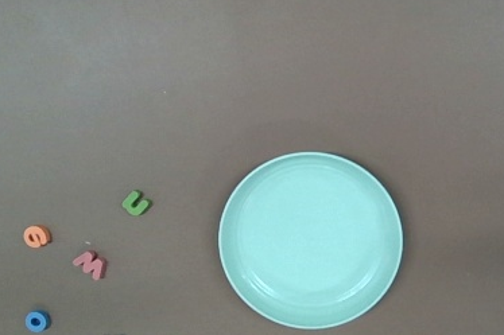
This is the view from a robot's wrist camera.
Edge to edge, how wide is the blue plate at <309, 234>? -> My estimate is 19.7 centimetres.
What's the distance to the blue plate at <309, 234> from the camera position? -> Roughly 58.1 centimetres.
